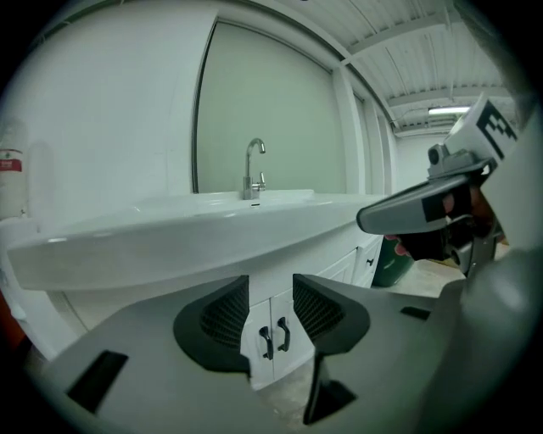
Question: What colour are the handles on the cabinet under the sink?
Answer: Black

Question: What's the depth to the chrome faucet @ (248, 188)? Report lengths in cm. Answer in JSON.
Answer: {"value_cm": 57.7}

Question: Using depth, how far is the white cabinet doors @ (254, 326) from the surface at (321, 240)? Report lengths in cm. Answer in JSON.
Answer: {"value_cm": 19.3}

Question: How far does the surface at (266, 212) sit from the chrome faucet @ (248, 188)? Report lengths in cm. Answer in JSON.
Answer: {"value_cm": 48.3}

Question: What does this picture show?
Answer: It shows a gripper's view of a white sink and cabinet, with a second gripper-like device off to the right.

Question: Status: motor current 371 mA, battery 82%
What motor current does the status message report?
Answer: 371 mA

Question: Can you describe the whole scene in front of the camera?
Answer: A wide-angle view shows a white sink with a metal tap, set on a white cabinet against a pale wall with a large panel or mirror above it. Grey gripper jaws with black ribbed pads reach in from the bottom, and another grey gripper-like device is on the right. A metal-beamed ceiling with a lit strip light is visible at the upper right.

